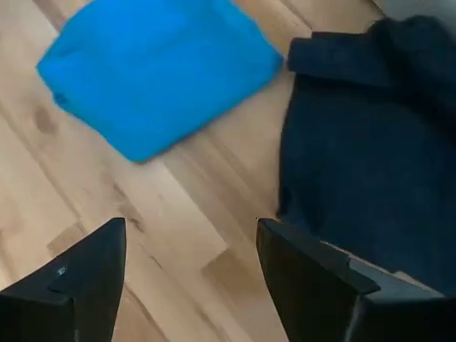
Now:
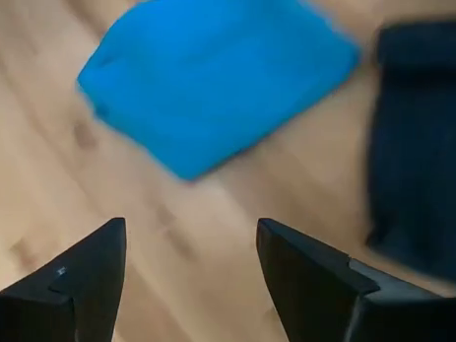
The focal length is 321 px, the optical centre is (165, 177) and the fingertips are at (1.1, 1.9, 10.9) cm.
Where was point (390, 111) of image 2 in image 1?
[297, 113]
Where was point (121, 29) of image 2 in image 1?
[78, 24]
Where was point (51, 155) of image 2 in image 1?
[13, 137]
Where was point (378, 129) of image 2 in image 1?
[288, 128]
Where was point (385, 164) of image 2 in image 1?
[291, 156]
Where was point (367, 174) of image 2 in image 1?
[280, 163]
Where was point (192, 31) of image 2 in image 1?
[141, 30]
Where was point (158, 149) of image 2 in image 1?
[111, 135]
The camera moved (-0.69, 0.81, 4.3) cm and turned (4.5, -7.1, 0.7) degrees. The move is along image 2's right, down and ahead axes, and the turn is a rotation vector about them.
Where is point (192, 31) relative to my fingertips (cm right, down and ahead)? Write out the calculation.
Match in image 1: (141, 30)
Lens distortion: small
With the camera's turn undone = (141, 30) rotated by (-4.5, 7.1, -0.7) degrees = (179, 60)
Parallax in y = 60 − 31 = 29 px
Pixels from centre = 60 − 177 = -117 px
Depth = (focal length × move down − pixels from centre × move ahead) / parallax = (321 × 0.81 − (-117) × 4.3) / 29 = (260.01 − (-503.1)) / 29 = 763.11 / 29 = 26.3 cm
Right of the camera = (x − centre x) × depth / focal length = (192 − 165) × 26.3 / 321 = 2.2 cm
Down from the camera = (y − centre y) × depth / focal length = (31 − 177) × 26.3 / 321 = -12.0 cm
From the fingertips = (right, down, depth) − fingertips = (2.2, -12.0, 26.3) − (1.1, 1.9, 10.9) = (1.1, -13.9, 15.4) cm
Between the fingers? no
